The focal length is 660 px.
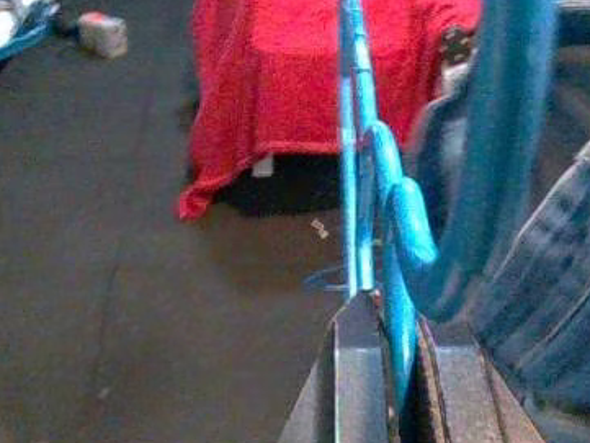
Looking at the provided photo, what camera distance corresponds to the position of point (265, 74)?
1335 mm

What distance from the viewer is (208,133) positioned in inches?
57.75

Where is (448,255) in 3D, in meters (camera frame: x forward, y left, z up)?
(0.060, -0.014, -0.003)

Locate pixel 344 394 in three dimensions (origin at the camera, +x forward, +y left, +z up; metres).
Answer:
(0.076, -0.006, -0.020)

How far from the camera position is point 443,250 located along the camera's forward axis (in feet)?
0.200

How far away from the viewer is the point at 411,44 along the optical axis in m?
1.354

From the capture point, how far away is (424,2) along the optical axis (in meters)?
1.364

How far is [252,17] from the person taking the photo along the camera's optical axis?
4.482 feet

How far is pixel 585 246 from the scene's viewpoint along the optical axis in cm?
23.7

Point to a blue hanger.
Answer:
(378, 206)

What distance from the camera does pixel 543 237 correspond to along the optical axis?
24.7cm
